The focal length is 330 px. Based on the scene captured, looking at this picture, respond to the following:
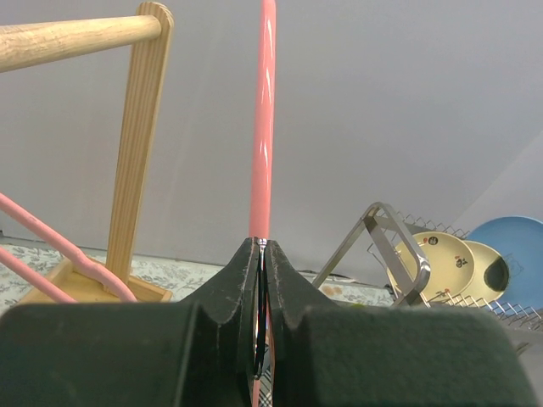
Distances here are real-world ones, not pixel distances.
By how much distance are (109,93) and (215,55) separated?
8.44 inches

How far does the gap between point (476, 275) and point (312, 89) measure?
488 mm

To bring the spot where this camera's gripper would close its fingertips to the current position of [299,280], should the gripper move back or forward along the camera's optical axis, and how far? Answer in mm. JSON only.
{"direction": "back", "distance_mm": 54}

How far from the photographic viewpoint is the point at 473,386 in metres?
0.029

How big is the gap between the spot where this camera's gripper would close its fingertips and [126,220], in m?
0.515

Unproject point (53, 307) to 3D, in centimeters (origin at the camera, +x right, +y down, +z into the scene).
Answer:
(-2.1, 1.0, 3.3)

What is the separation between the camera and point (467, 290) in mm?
592

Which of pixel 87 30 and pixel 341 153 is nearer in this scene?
pixel 87 30

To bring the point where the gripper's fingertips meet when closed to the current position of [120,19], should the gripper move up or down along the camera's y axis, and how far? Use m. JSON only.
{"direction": "up", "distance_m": 0.220}

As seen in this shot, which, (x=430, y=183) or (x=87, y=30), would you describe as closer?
(x=87, y=30)

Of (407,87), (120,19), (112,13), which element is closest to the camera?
(120,19)

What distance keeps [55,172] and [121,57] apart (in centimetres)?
29.0

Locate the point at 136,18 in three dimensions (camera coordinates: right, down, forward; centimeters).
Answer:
(-14.9, -21.9, 38.2)

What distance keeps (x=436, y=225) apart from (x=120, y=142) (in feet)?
2.962

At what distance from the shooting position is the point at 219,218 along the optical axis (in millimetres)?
860

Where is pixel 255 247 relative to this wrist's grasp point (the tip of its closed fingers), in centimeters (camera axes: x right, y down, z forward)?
(-0.2, -0.2, -1.6)

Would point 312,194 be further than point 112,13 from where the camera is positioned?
Yes

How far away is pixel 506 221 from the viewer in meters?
0.672

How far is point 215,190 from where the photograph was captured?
2.643ft

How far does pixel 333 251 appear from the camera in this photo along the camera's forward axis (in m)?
1.009

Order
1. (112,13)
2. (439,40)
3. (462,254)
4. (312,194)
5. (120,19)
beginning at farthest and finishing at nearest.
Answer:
1. (312,194)
2. (439,40)
3. (462,254)
4. (112,13)
5. (120,19)

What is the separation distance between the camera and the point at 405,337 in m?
0.032

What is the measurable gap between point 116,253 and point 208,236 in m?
0.278

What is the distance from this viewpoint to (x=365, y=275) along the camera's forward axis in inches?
44.12

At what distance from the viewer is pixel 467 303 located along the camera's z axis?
1.880 feet

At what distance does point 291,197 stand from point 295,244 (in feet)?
0.569

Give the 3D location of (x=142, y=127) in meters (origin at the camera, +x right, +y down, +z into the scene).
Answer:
(-0.183, -0.119, 0.498)
